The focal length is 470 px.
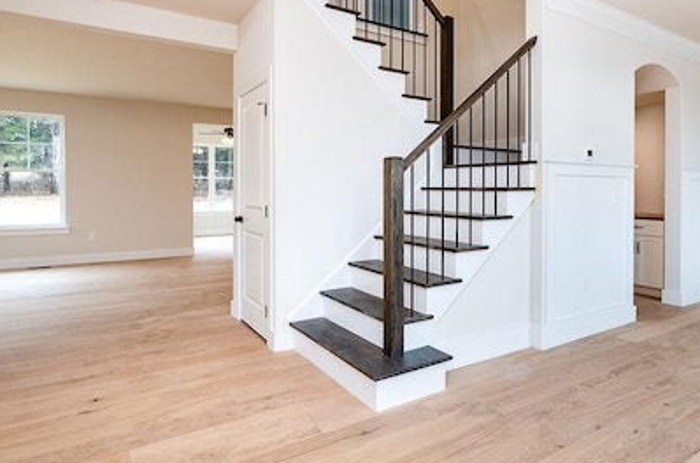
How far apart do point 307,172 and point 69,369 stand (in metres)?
1.96

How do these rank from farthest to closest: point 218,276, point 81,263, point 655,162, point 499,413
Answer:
point 81,263 > point 218,276 > point 655,162 > point 499,413

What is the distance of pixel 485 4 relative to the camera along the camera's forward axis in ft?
15.8

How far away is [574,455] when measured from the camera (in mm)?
1995

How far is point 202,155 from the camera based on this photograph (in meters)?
10.7

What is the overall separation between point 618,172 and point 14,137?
8290 mm

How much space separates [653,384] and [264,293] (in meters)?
2.69

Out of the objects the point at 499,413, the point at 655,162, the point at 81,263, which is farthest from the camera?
the point at 81,263

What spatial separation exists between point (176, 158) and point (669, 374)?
7852mm

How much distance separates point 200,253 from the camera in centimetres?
877

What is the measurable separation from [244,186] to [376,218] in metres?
1.16

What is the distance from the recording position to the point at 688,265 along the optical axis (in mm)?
4283

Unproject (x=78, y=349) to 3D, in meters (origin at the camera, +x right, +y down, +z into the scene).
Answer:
(-1.88, 0.82, 3.73)

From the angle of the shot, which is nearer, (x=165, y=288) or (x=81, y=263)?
(x=165, y=288)

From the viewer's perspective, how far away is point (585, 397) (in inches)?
99.1

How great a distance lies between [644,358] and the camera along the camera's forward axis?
9.86ft

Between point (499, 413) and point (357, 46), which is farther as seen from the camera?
point (357, 46)

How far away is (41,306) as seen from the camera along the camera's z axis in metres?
5.13

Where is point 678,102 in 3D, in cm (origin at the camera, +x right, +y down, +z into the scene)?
(322, -126, 413)

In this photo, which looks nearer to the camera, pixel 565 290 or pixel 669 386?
pixel 669 386

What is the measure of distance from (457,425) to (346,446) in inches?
21.4

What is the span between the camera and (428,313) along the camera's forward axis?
2.90 metres

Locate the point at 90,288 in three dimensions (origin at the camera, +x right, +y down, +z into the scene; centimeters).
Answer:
(-291, 62, 595)
